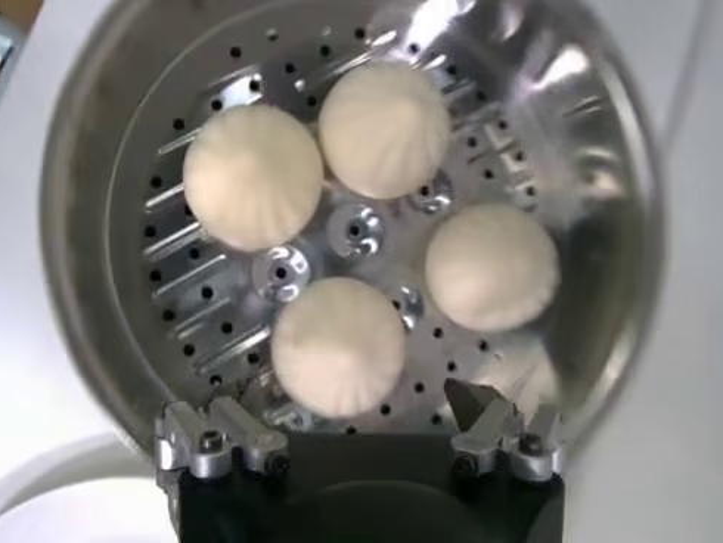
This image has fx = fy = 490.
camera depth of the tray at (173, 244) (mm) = 276
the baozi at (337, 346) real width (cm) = 7.3
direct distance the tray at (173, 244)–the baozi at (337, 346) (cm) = 10.9
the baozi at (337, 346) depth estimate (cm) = 25.4
